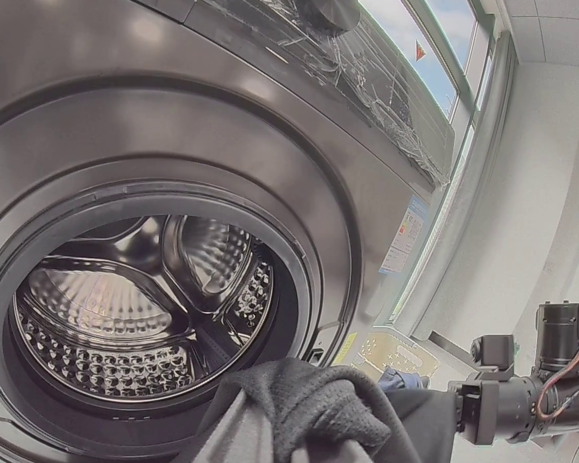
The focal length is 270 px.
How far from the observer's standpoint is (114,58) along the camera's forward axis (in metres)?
0.114

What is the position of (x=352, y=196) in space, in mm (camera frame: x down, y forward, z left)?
(-34, 257, -61)

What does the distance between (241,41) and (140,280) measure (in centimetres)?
44.6

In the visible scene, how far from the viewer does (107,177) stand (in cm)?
14.4

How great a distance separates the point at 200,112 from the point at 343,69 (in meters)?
0.116

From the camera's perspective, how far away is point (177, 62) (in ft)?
0.441

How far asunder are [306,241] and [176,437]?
0.942 feet

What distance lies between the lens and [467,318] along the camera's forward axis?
1947 millimetres

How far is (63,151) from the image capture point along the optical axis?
4.94 inches

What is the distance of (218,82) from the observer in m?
0.153

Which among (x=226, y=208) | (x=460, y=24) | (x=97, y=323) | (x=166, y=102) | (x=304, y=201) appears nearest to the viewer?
(x=166, y=102)

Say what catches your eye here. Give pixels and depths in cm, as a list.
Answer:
- open drum [119, 320]: 47.0 cm

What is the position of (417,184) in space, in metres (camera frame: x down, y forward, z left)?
(-0.058, 0.317, -0.161)

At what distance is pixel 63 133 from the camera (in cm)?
12.2

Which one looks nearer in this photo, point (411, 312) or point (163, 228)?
point (163, 228)

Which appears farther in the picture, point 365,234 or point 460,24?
point 460,24

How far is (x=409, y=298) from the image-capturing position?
2.062m

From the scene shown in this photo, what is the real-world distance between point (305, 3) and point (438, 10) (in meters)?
2.028
